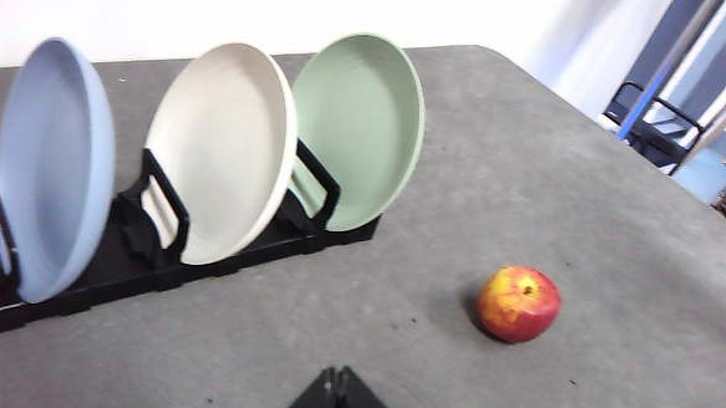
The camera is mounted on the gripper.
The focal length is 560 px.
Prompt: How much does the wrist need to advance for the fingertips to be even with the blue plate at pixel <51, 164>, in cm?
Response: 35.5 centimetres

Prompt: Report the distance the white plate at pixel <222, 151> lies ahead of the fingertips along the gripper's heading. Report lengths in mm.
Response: 431 millimetres

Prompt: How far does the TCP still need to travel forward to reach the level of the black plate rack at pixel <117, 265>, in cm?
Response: 36.8 centimetres

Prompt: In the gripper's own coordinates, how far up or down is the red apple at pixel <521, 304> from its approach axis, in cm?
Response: 14.1 centimetres down

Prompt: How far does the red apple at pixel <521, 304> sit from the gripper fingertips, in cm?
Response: 42.9 centimetres

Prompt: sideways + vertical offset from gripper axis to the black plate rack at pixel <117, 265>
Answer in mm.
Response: 198 millimetres to the left and 103 millimetres down

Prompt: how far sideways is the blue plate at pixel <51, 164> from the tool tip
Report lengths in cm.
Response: 23.5 centimetres to the left

